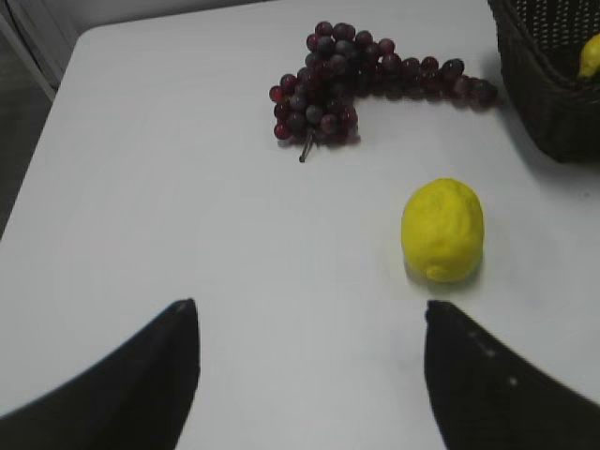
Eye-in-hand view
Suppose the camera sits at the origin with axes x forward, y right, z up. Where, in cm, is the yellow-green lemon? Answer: (33.1, 10.1, -1.3)
